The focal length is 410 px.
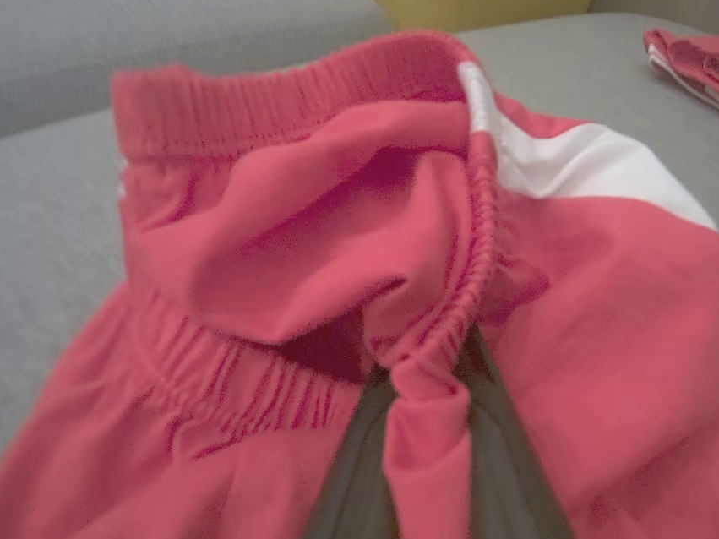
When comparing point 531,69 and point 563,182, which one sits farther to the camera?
point 531,69

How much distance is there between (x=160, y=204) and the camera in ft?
0.36

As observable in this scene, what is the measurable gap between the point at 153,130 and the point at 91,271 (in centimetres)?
7.0

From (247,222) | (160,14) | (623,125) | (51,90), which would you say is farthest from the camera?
(160,14)

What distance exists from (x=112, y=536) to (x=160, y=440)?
2.0cm

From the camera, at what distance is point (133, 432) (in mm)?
102

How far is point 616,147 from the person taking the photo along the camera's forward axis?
0.11 metres

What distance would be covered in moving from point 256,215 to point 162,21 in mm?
405

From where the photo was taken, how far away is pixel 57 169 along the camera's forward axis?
0.20 m

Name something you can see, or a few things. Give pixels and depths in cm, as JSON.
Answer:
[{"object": "elastic waistband", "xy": [289, 99], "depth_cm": 10.9}]

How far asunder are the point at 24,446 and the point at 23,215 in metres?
0.11

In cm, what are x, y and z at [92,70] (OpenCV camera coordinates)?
(-21.7, -16.3, 37.6)

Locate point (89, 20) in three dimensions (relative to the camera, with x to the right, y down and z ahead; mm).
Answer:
(-228, -213, 390)

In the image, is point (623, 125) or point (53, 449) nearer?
point (53, 449)

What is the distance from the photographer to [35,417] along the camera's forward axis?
0.345ft

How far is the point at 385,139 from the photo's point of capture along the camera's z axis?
0.309 ft

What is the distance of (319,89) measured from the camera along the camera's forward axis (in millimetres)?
108

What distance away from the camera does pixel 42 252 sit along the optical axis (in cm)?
16.0
